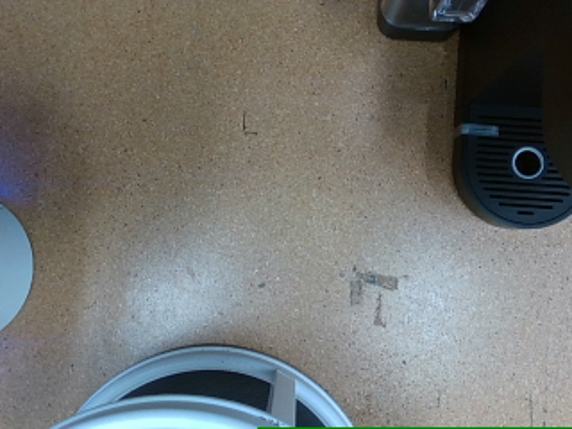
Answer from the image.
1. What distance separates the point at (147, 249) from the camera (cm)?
52.0 centimeters
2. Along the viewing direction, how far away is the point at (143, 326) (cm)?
51.6 centimeters
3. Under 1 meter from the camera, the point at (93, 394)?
yes
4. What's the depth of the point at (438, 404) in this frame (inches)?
20.0 inches
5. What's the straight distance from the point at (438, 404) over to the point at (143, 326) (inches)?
11.2 inches
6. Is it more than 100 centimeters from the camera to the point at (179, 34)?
no
